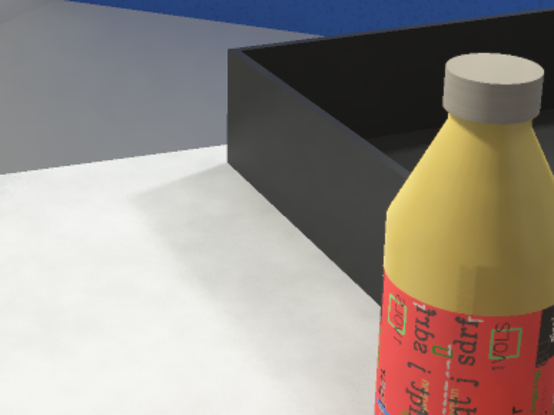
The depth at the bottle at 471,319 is 38 centimeters.
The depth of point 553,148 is 77 centimeters.
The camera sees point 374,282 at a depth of 59 centimeters.
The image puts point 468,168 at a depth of 37 centimeters.
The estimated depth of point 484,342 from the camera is 38 centimeters.
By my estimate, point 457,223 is 37 centimeters from the camera.
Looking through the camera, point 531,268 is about 37 centimeters away.
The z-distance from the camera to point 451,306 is 38 centimeters.
